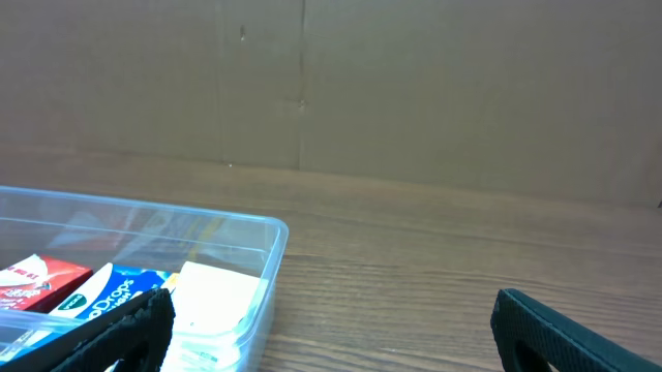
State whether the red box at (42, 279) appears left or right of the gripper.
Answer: left
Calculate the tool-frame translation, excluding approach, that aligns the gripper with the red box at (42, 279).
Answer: 25.5 cm left and 12.9 cm down
